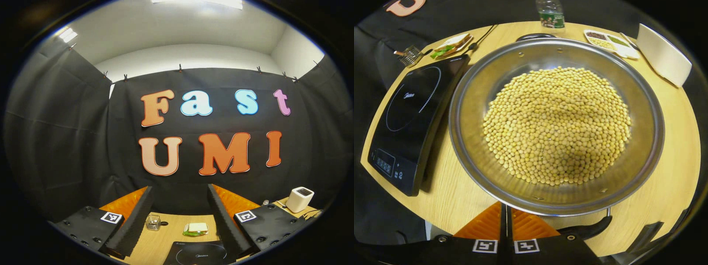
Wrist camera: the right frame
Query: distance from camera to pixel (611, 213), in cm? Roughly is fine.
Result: roughly 15 centimetres
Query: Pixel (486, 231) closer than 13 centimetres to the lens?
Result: yes
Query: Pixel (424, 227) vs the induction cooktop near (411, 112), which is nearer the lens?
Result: the induction cooktop near (411, 112)
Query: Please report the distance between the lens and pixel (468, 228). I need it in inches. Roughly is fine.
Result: roughly 3 inches
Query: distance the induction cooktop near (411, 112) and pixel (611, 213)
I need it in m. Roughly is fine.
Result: roughly 0.39 metres
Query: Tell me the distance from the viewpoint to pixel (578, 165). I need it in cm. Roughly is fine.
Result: roughly 17 centimetres
